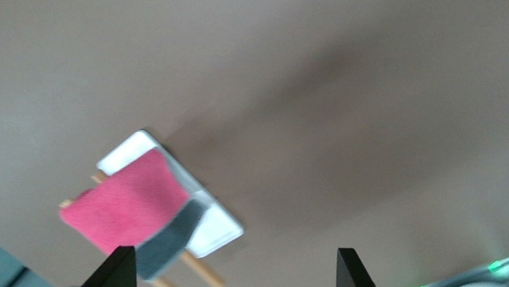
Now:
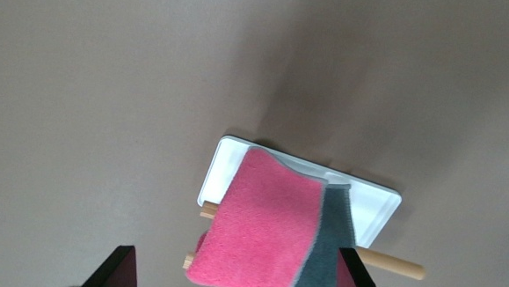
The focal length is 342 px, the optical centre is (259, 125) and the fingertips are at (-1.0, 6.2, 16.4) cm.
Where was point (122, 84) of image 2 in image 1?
[87, 56]
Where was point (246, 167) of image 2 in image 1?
[142, 161]
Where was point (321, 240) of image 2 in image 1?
[164, 233]
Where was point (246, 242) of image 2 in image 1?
[112, 209]
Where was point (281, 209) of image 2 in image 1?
[149, 200]
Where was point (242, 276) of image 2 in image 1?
[97, 230]
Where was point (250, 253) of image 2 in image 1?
[110, 218]
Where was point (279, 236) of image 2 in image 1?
[136, 216]
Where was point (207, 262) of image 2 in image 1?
[78, 210]
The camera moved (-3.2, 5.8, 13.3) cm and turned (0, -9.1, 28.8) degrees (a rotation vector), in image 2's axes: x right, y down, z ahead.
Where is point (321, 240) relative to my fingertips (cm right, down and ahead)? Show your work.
In image 1: (164, 233)
Lens distortion: small
Corrected for the turn = (164, 233) rotated by (0, 9.1, -28.8) degrees = (280, 250)
Parallax in x = 280 - 321 = -41 px
Pixels from centre = 280 - 259 = 21 px
Depth = (focal length · move right - pixels from centre · move ahead) / parallax = (342 · (-3.2) - 21 · 13.3) / (-41) = (-1094.4 - 279.3) / (-41) = -1373.7 / (-41) = 33.5 cm
Right of the camera = (x - centre x) · depth / focal length = (321 - 259) · 33.5 / 342 = 6.1 cm
Down from the camera = (y - centre y) · depth / focal length = (240 - 125) · 33.5 / 342 = 11.3 cm
From the fingertips = (right, down, depth) - fingertips = (6.1, 11.3, 33.5) - (-1.0, 6.2, 16.4) = (7.1, 5.1, 17.1) cm
Would closing now pinch that exact spot? no
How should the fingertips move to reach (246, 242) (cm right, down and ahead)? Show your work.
In image 1: (112, 209)
Lens distortion: small, but the parallax is too slight for a reliable depth
Depth ≈ 31.1 cm
Right of the camera = (x - centre x) · depth / focal length = (246 - 259) · 31.1 / 342 = -1.2 cm
Down from the camera = (y - centre y) · depth / focal length = (242 - 125) · 31.1 / 342 = 10.6 cm
From the fingertips = (right, down, depth) - fingertips = (-1.2, 10.6, 31.1) - (-1.0, 6.2, 16.4) = (-0.2, 4.4, 14.7) cm
Would closing now pinch that exact spot? no
